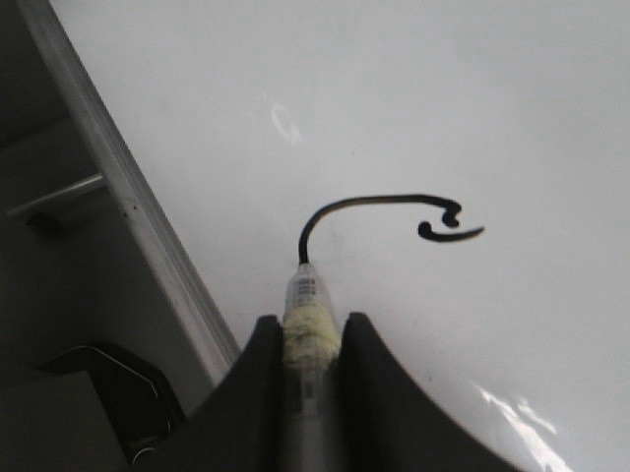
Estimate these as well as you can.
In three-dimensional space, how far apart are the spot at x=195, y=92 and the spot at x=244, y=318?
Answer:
Best guess: 4.4 inches.
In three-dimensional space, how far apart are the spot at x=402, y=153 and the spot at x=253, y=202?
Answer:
Best guess: 2.8 inches.
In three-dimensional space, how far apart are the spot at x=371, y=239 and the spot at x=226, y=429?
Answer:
Best guess: 5.8 inches.
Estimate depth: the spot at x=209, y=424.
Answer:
It's 2.8 inches away.
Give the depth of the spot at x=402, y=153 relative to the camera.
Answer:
It's 8.6 inches away.
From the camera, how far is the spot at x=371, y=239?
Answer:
8.3 inches or so.
